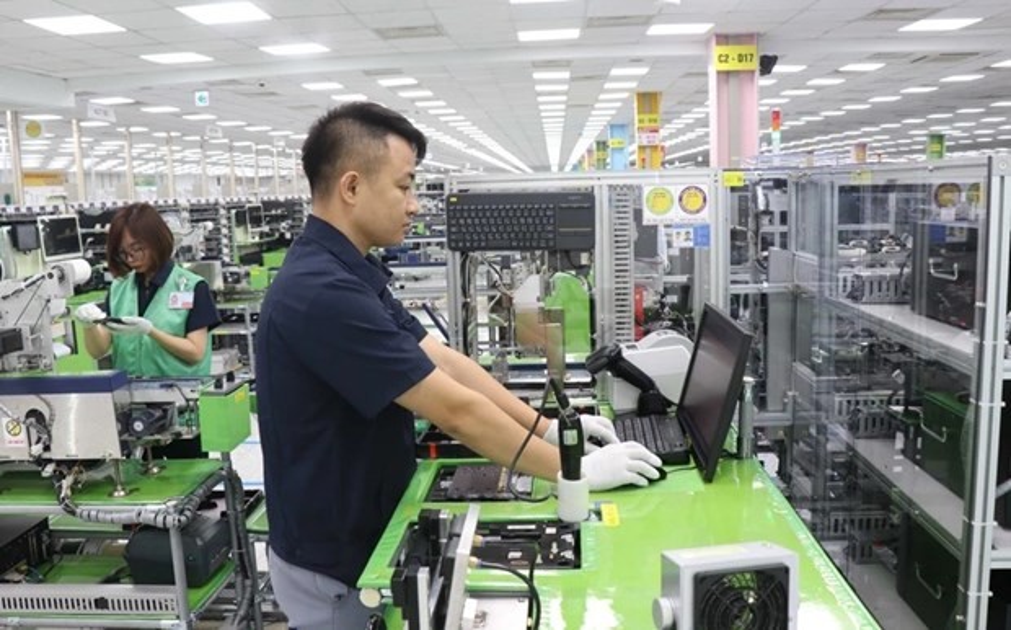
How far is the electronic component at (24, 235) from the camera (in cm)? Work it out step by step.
Endpoints: (9, 237), (40, 237)
Physical size ≈ 26.1 cm
Apparent size = 40 - 9 = 31 px
Focal length ≈ 790 px
Distance from the camera = focal length * physical size / apparent size = 790 * 26.1 / 31 = 665.1 cm
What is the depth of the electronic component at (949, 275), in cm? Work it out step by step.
Endpoints: (946, 222), (942, 322)
Physical size ≈ 35.6 cm
Apparent size = sqrt((946 - 942)^2 + (322 - 222)^2) = 100 px
Distance from the camera = focal length * physical size / apparent size = 790 * 35.6 / 100 = 281.2 cm
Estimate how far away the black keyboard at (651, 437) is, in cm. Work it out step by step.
Endpoints: (618, 436), (685, 436)
Physical size ≈ 18.9 cm
Apparent size = 685 - 618 = 67 px
Distance from the camera = focal length * physical size / apparent size = 790 * 18.9 / 67 = 222.9 cm
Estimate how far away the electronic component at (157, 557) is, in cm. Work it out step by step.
Endpoints: (125, 547), (231, 547)
Physical size ≈ 38.8 cm
Apparent size = 231 - 125 = 106 px
Distance from the camera = focal length * physical size / apparent size = 790 * 38.8 / 106 = 289.2 cm
